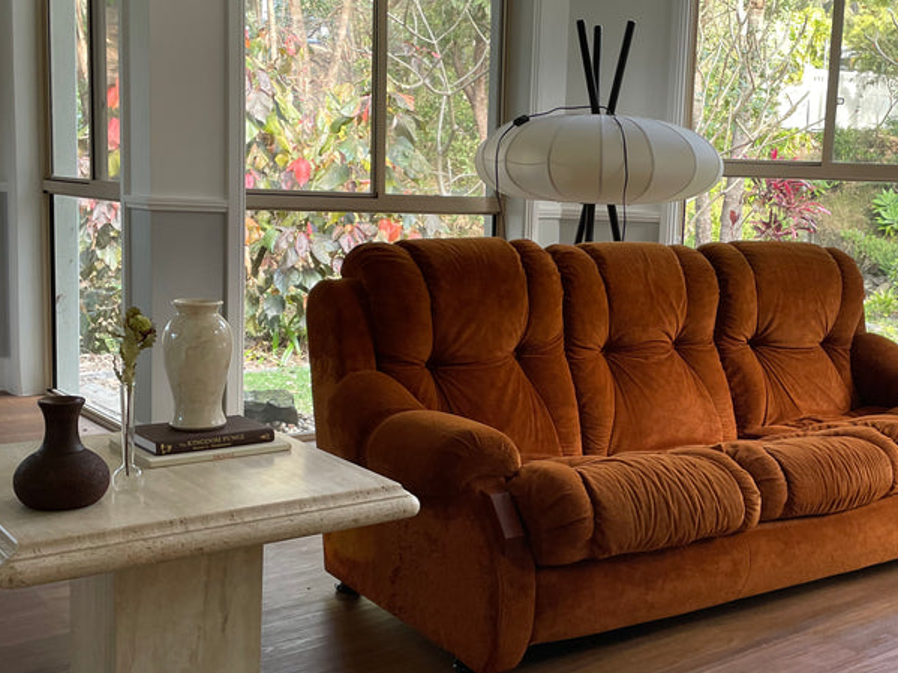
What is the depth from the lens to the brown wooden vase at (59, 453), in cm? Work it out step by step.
Opposite edges: (55, 391), (55, 513)
True size across the line of sight ≈ 21.2 cm
Apparent size = 513 - 391 = 122 px
Focal length ≈ 1150 px
Depth = focal length · true size / apparent size = 1150 · 21.2 / 122 = 199.8 cm
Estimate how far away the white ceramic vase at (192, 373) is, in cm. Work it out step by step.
Opposite edges: (196, 299), (196, 431)
True size across the line of sight ≈ 27.4 cm
Apparent size = 431 - 299 = 132 px
Depth = focal length · true size / apparent size = 1150 · 27.4 / 132 = 238.7 cm
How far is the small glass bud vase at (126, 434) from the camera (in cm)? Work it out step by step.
Opposite edges: (134, 384), (127, 481)
True size across the line of sight ≈ 18.8 cm
Apparent size = √((134 - 127)² + (481 - 384)²) = 97 px
Depth = focal length · true size / apparent size = 1150 · 18.8 / 97 = 222.9 cm
